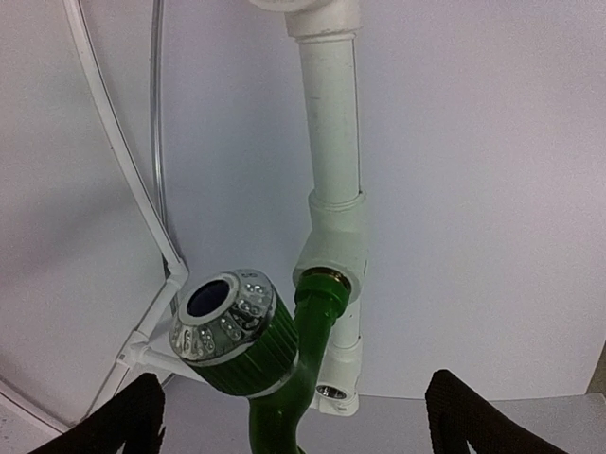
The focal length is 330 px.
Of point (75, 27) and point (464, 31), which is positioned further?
point (464, 31)

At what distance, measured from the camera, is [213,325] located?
3.43 inches

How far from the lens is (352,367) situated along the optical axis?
0.882 feet

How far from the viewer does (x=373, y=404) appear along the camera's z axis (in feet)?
1.87

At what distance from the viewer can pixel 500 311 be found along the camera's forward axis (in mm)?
480

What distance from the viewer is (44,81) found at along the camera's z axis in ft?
1.00

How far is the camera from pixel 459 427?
0.223ft

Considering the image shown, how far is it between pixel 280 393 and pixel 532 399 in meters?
0.69

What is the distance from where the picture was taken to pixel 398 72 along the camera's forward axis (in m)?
0.45

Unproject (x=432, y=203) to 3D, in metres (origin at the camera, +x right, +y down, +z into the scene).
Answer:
(0.212, -0.037, 0.478)

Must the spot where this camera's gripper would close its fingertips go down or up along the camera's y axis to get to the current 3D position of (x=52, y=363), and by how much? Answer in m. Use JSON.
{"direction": "down", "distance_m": 0.138}

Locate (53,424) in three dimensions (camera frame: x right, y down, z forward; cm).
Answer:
(-33.6, 27.3, 30.7)

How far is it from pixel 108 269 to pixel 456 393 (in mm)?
513

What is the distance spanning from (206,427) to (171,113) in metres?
0.60

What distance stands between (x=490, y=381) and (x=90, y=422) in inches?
26.46

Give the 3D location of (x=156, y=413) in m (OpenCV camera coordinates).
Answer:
(-0.043, 0.058, 0.083)

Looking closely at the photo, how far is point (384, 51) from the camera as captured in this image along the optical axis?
17.51 inches

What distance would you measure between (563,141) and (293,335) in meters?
0.55

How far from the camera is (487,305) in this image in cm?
48.6

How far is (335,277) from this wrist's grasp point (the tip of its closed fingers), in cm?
7.7

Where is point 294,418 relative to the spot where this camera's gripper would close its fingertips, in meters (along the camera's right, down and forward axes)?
(-0.003, 0.022, 0.017)

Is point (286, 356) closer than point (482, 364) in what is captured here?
Yes

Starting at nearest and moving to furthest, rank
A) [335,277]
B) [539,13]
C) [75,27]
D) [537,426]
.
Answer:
1. [335,277]
2. [75,27]
3. [539,13]
4. [537,426]

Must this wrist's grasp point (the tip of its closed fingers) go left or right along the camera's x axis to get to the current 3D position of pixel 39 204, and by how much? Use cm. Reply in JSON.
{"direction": "left", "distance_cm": 33.1}

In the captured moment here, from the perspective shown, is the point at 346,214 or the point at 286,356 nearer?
the point at 286,356

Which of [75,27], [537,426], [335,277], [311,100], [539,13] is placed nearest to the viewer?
[311,100]

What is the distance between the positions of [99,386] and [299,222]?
1.434ft
